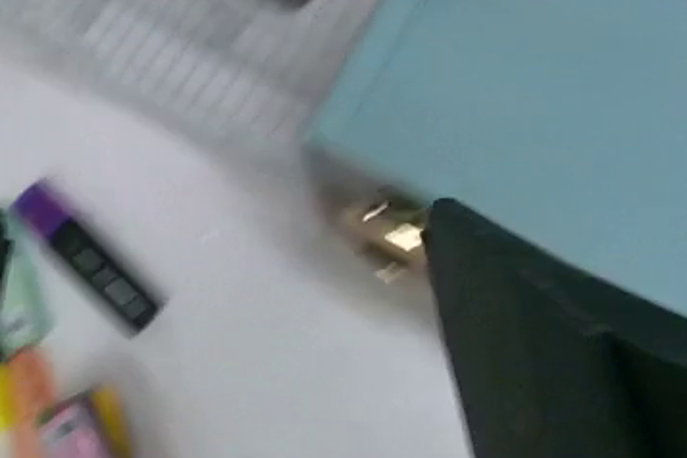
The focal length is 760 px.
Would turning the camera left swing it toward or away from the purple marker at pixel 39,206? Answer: toward
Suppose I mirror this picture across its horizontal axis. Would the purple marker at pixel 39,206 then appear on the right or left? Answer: left
